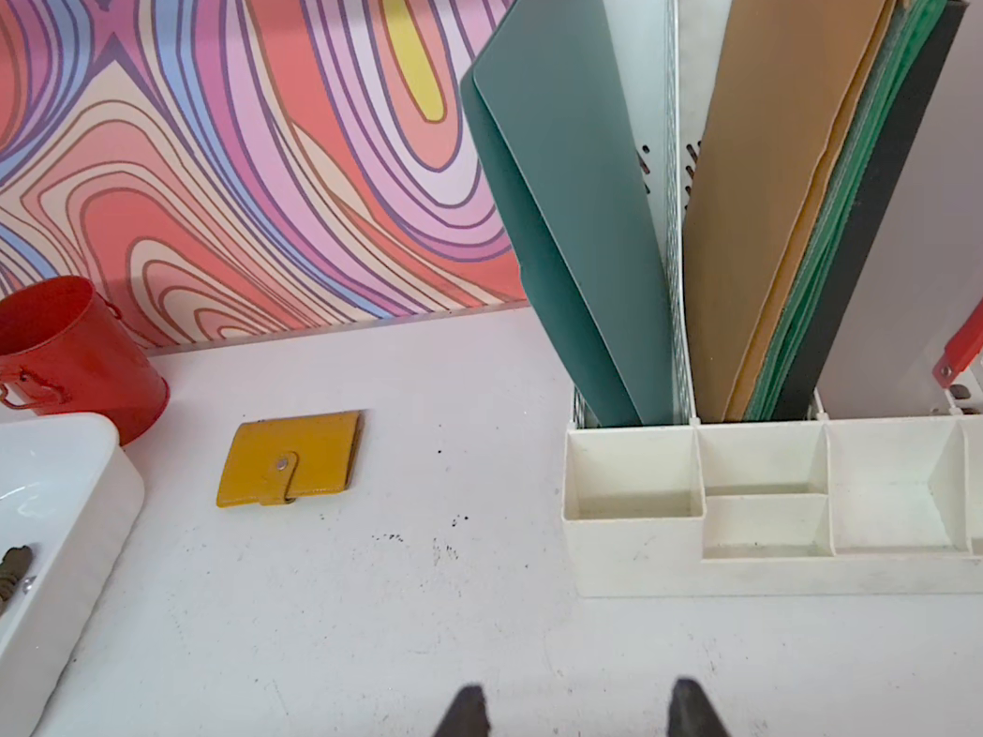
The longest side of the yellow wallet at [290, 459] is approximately 109 millimeters.
